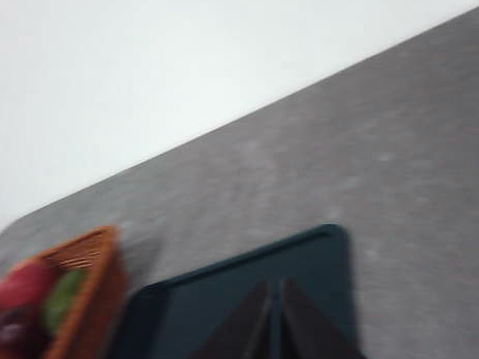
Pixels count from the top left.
* **the dark purple fruit est. width:** 5.8 cm
